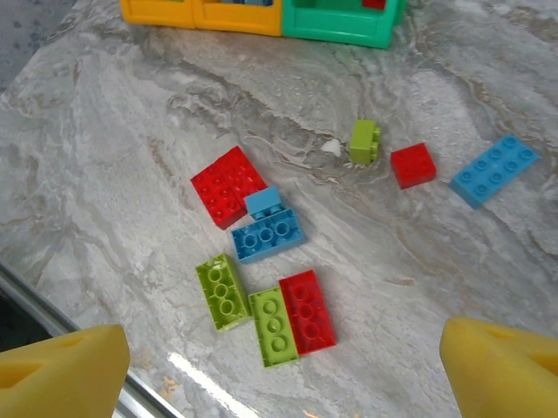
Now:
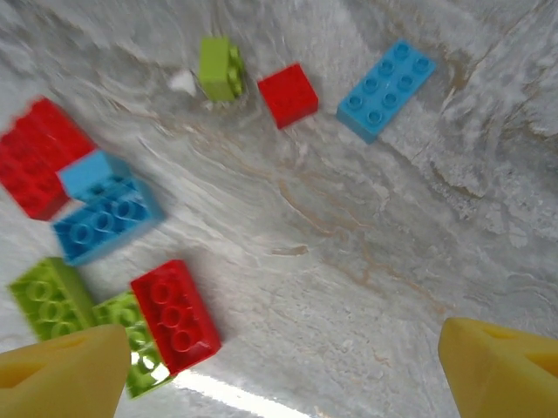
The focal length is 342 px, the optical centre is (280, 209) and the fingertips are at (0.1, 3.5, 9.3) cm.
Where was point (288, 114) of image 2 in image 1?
[411, 179]
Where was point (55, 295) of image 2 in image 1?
[224, 280]
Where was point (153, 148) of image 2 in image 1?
[304, 190]
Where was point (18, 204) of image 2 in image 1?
[209, 214]
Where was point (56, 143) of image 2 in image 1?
[242, 177]
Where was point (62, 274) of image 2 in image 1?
[231, 267]
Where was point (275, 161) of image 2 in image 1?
[395, 212]
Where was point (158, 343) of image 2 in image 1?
[292, 329]
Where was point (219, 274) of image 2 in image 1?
[341, 290]
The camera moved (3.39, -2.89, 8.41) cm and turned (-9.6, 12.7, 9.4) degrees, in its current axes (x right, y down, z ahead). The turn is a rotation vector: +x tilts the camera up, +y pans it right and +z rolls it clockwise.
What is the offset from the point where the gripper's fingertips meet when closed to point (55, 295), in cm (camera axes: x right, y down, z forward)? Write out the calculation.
Match in image 1: (224, 280)
Lens distortion: small
Without the rotation = (224, 280) rotated by (9.6, -12.7, -9.4) degrees = (153, 239)
Parallax in x = 153 - 55 = 98 px
Pixels from centre = 153 - 280 = -127 px
Depth = (focal length × move right - pixels from centre × move ahead) / parallax = (342 × 3.39 - (-127) × 8.41) / 98 = (1159.38 - (-1068.07)) / 98 = 2227.45 / 98 = 22.7 cm
Right of the camera ≈ -15.1 cm
Down from the camera ≈ 5.8 cm
Offset = (right, down, depth) - fingertips = (-15.1, 5.8, 22.7) - (0.1, 3.5, 9.3) = (-15.2, 2.3, 13.4) cm
Would the fingertips close on that exact spot? no
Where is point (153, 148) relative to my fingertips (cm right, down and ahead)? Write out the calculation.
Match in image 1: (304, 190)
Lens distortion: small
Without the rotation = (304, 190) rotated by (9.6, -12.7, -9.4) degrees = (219, 133)
Parallax in x = 219 - 153 = 66 px
Pixels from centre = 219 - 280 = -61 px
Depth = (focal length × move right - pixels from centre × move ahead) / parallax = (342 × 3.39 - (-61) × 8.41) / 66 = (1159.38 - (-513.01)) / 66 = 1672.39 / 66 = 25.3 cm
Right of the camera = (x - centre x) × depth / focal length = (153 - 280) × 25.3 / 342 = -9.4 cm
Down from the camera = (y - centre y) × depth / focal length = (148 - 209) × 25.3 / 342 = -4.5 cm
Offset = (right, down, depth) - fingertips = (-9.4, -4.5, 25.3) - (0.1, 3.5, 9.3) = (-9.5, -8.0, 16.0) cm
Would the fingertips close on that exact spot? no
